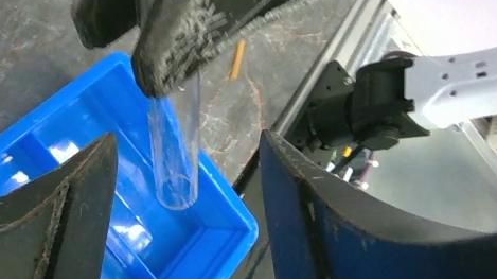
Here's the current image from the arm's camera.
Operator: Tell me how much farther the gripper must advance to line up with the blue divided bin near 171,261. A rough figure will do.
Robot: 5 cm
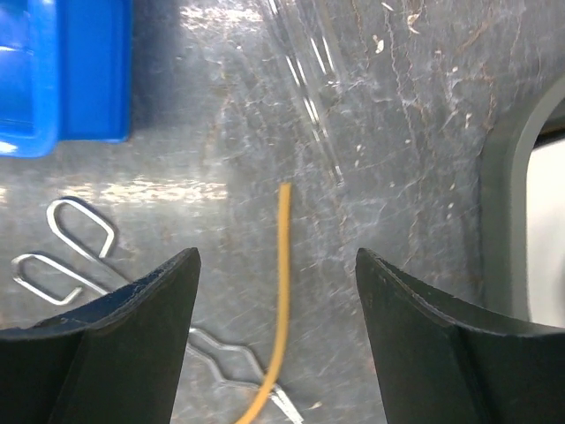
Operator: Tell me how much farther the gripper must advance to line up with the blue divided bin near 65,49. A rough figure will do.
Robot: 7 cm
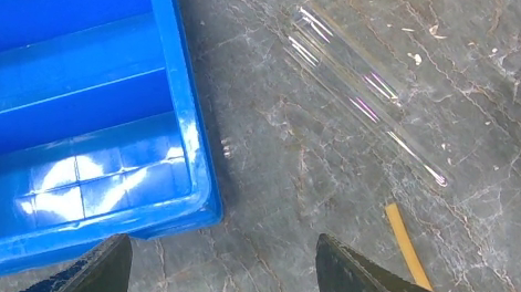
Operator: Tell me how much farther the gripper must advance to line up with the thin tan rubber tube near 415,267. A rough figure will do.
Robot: 5 cm
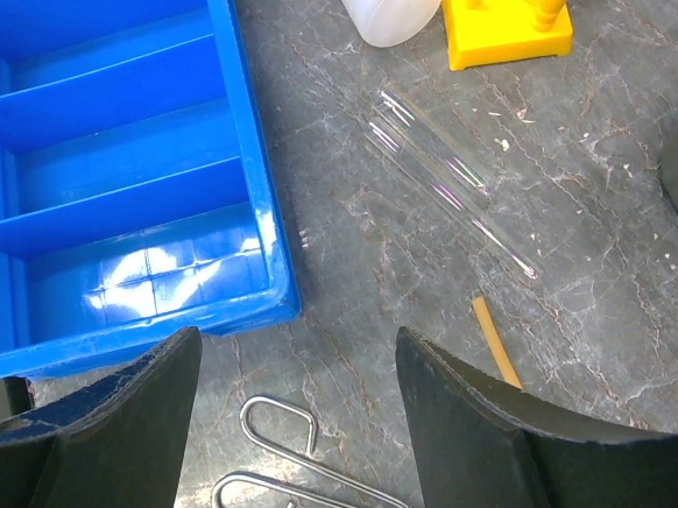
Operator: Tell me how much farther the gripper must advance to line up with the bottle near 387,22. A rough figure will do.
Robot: 24 cm
